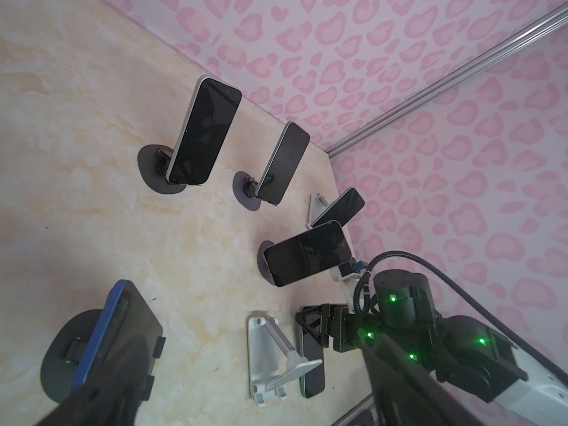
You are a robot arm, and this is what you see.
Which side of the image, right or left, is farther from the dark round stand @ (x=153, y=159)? Right.
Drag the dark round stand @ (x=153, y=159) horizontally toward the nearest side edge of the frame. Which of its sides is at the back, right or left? Right.
